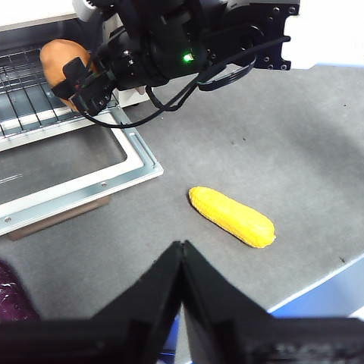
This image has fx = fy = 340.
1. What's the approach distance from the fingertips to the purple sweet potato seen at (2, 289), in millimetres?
The fingertips would come level with the purple sweet potato seen at (2, 289) after a forward move of 207 millimetres.
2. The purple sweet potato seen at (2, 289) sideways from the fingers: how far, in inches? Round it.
Relative to the jaws, the side-to-side position of the purple sweet potato seen at (2, 289) is 8 inches left.
